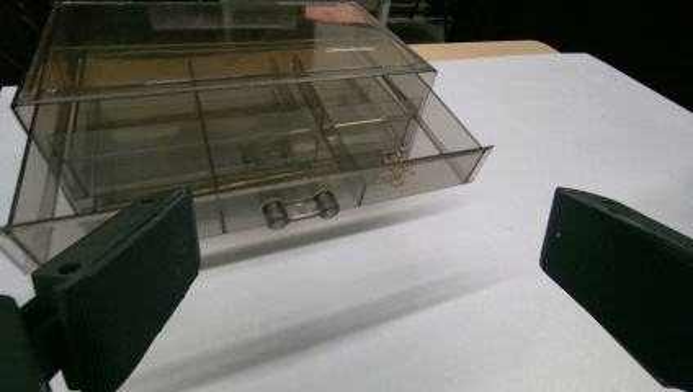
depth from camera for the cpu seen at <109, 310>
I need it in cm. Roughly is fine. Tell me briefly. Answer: The camera can't see the cpu from here.
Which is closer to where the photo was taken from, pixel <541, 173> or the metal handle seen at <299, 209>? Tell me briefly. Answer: The nearer one is the metal handle seen at <299, 209>.
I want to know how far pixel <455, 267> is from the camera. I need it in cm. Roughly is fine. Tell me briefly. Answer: Approximately 26 cm.
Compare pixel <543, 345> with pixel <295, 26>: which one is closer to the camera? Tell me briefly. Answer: Pixel <543, 345> sits closer.
